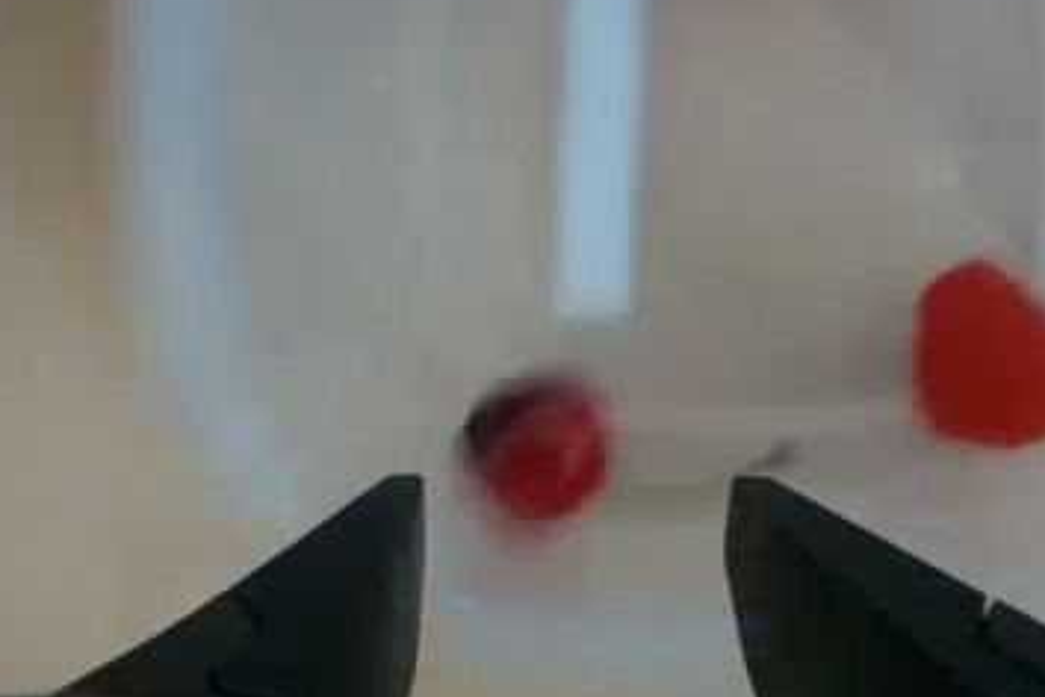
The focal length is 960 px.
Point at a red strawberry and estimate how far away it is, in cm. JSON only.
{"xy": [1002, 397], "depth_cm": 14.1}
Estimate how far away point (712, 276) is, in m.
0.16
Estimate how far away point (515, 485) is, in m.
0.15
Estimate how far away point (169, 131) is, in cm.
17.1
